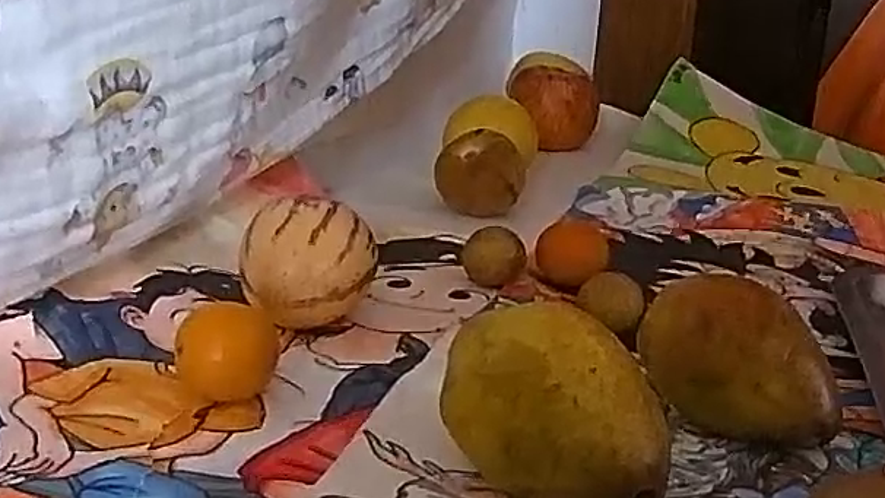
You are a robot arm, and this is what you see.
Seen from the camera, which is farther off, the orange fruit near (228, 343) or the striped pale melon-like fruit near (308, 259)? Measured from the camera, the farther of the orange fruit near (228, 343) and the striped pale melon-like fruit near (308, 259) is the striped pale melon-like fruit.
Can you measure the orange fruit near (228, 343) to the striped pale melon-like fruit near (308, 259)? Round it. The Euclidean distance from the orange fruit near (228, 343) to the striped pale melon-like fruit near (308, 259) measures 6 centimeters.
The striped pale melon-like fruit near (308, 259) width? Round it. The true width of the striped pale melon-like fruit near (308, 259) is 5 centimeters.
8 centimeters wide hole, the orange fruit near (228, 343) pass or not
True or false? true
